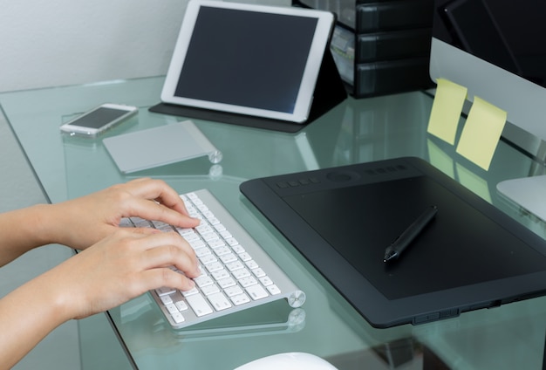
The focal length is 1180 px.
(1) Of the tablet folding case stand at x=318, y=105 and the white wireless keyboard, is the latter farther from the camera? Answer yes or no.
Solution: No.
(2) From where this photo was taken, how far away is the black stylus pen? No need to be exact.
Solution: 1.3 m from the camera.
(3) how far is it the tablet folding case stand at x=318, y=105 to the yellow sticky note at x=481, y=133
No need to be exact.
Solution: 0.3 m or so.
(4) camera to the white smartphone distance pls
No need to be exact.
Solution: The depth is 1.6 m.
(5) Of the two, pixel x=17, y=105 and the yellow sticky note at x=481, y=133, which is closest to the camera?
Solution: It looks like the yellow sticky note at x=481, y=133 is nearer.
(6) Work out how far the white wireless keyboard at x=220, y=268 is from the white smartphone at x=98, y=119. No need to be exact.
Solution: roughly 0.5 m
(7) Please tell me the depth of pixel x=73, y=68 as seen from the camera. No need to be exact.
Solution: Its depth is about 1.8 m.
